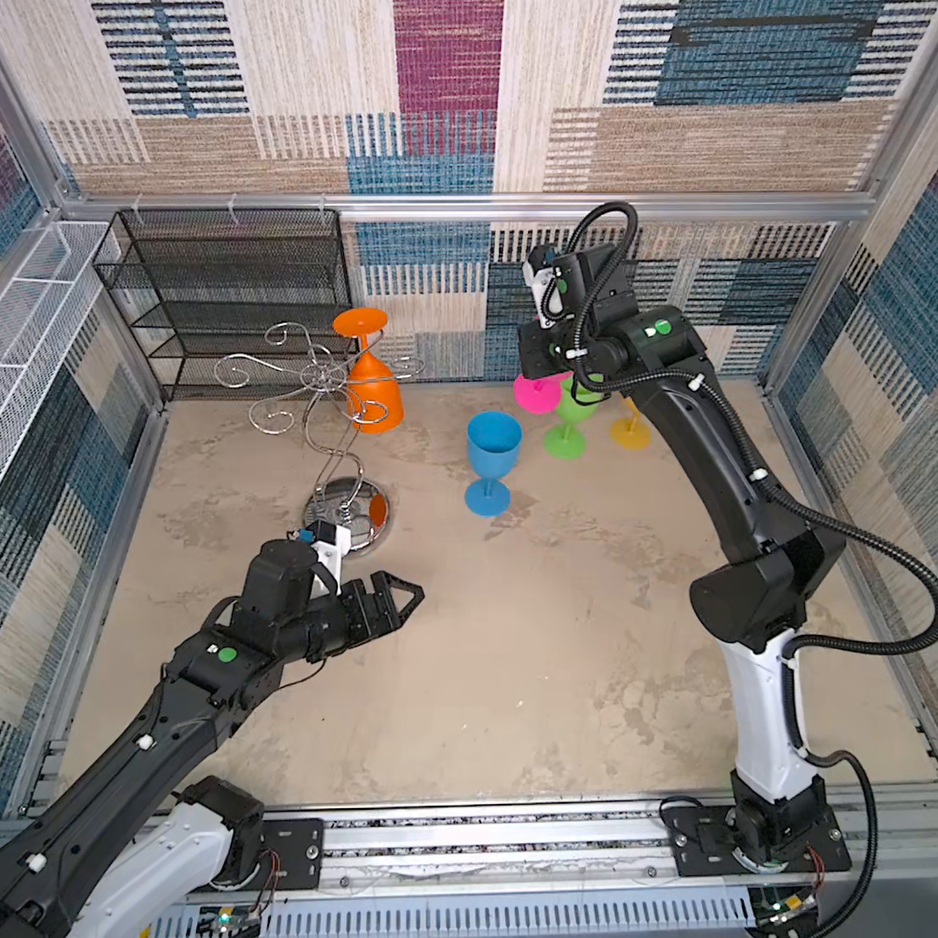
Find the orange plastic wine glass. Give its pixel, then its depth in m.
(375, 400), 0.936 m
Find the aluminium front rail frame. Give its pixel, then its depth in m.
(582, 873), 0.737 m
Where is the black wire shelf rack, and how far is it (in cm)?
(217, 303), 112.2 cm
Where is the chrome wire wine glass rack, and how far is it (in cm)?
(326, 383), 79.7 cm
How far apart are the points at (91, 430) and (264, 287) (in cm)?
36.9
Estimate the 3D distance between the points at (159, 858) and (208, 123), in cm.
86.5
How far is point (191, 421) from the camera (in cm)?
121.2
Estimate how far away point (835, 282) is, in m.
1.09
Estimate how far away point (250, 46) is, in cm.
80.5
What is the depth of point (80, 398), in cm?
101.9
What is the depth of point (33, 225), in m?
0.91
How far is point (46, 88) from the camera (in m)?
0.84
